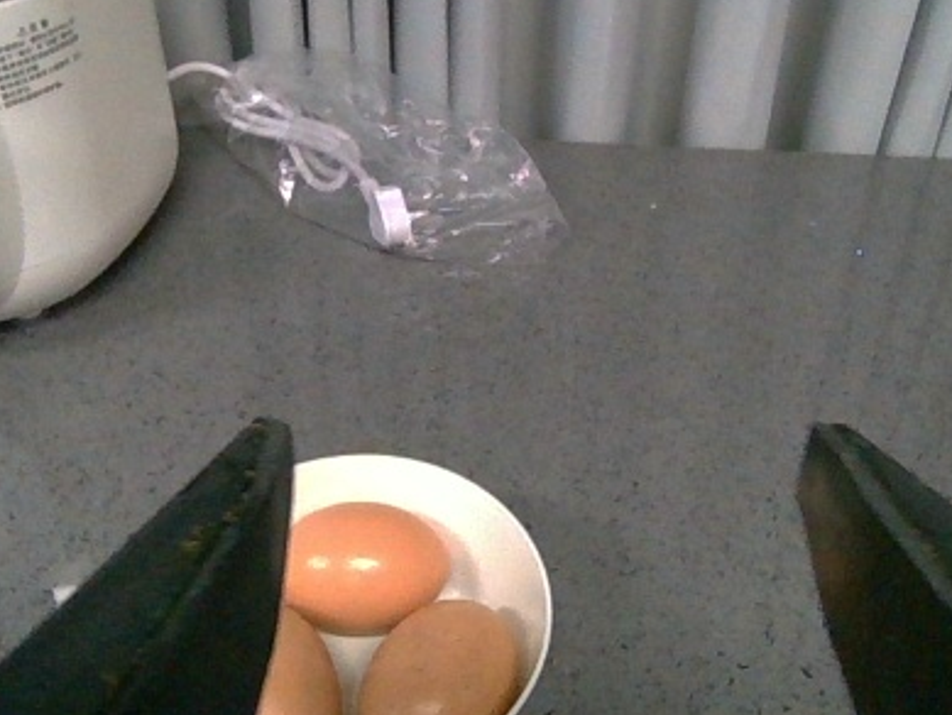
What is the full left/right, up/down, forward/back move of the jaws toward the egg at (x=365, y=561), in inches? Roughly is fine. 1 in to the left, then 7 in down, then 5 in forward.
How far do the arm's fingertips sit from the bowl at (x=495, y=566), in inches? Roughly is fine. Approximately 9 in.
